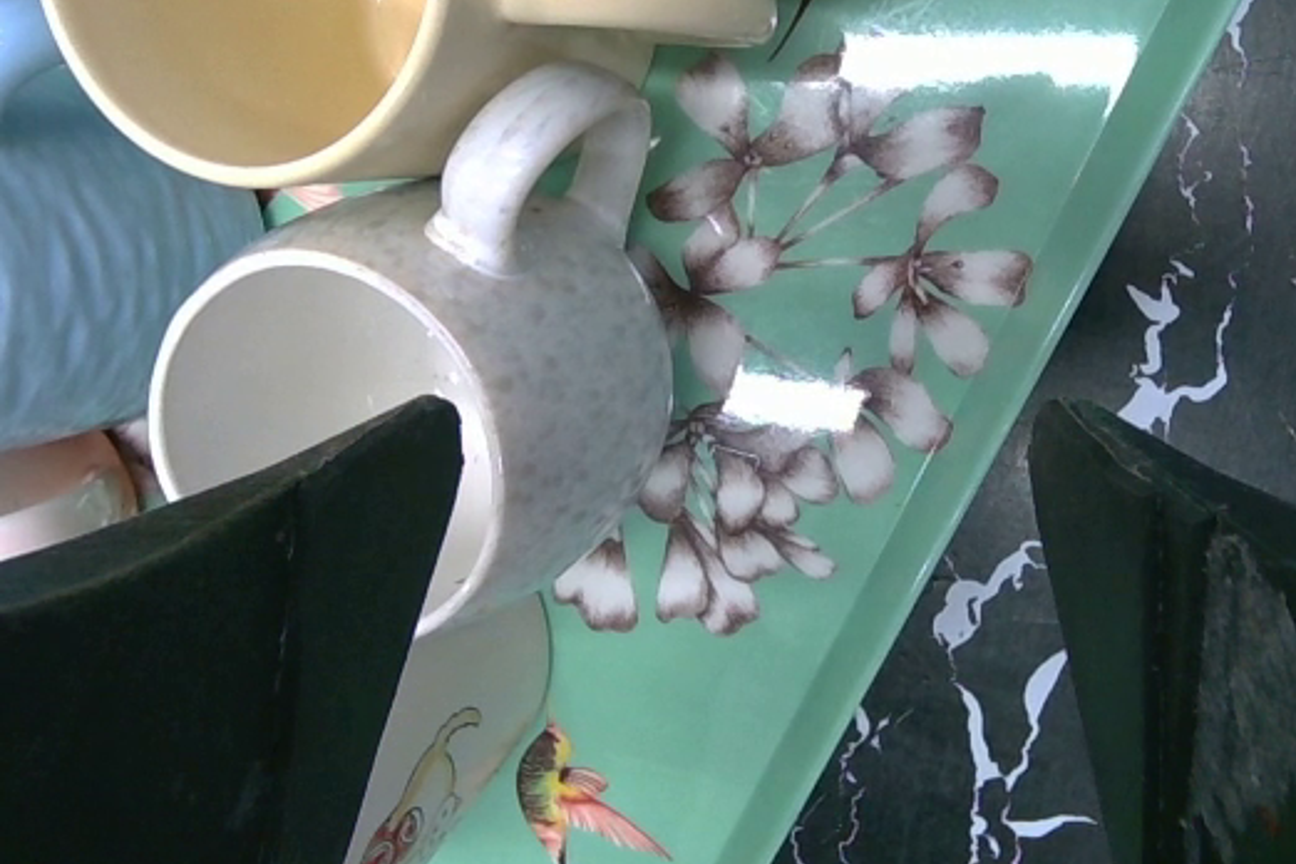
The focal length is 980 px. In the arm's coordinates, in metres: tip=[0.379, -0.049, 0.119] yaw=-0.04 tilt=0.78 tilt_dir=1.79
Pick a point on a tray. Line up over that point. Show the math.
Tray: at (974, 85)
Spot straight below the gripper: (849, 319)
Offset right in the picture ≈ 0.030 m
Offset up in the picture ≈ 0.057 m
Picture right, in the arm's axes = (cos(yaw), sin(yaw)) = (cos(-0.04), sin(-0.04)) = (0.999, -0.040)
Picture up, in the arm's axes = (-sin(yaw), cos(yaw)) = (0.040, 0.999)
Move = offset right × picture right + offset up × picture up = 0.030 × (0.999, -0.040) + 0.057 × (0.040, 0.999) = (0.032, 0.056) m
Goal = tip + move = (0.379, -0.049) + (0.032, 0.056) = (0.411, 0.007) m
Length of the move = √(0.032² + 0.056²) = 0.064 m
Lined up to begin with (within 0.02 m)? 0.064 ≥ 0.02, so no
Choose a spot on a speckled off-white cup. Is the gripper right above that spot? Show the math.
Speckled off-white cup: at (472, 289)
Spot straight below the gripper: (849, 319)
Offset right in the picture ≈ -0.057 m
Offset up in the picture ≈ 0.015 m
Picture right, in the arm's axes = (cos(yaw), sin(yaw)) = (cos(-0.04), sin(-0.04)) = (0.999, -0.040)
Picture up, in the arm's axes = (-sin(yaw), cos(yaw)) = (0.040, 0.999)
Move = offset right × picture right + offset up × picture up = -0.057 × (0.999, -0.040) + 0.015 × (0.040, 0.999) = (-0.056, 0.017) m
Goal = tip + move = (0.379, -0.049) + (-0.056, 0.017) = (0.323, -0.032) m
Length of the move = √((-0.056)² + 0.017²) = 0.059 m
Lined up (within 0.02 m)? 0.059 ≥ 0.02, so no
